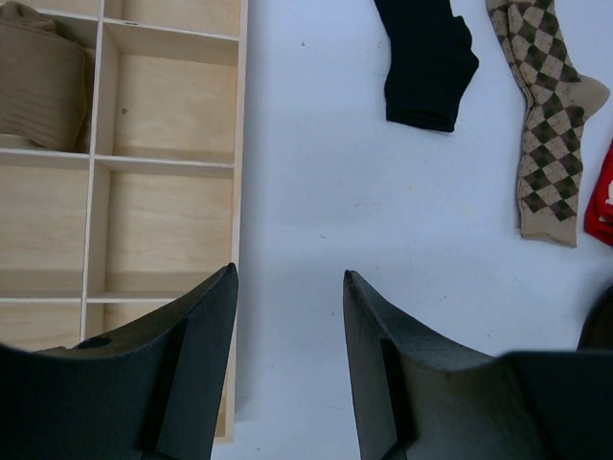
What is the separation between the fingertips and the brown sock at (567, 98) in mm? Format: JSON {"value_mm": 439}
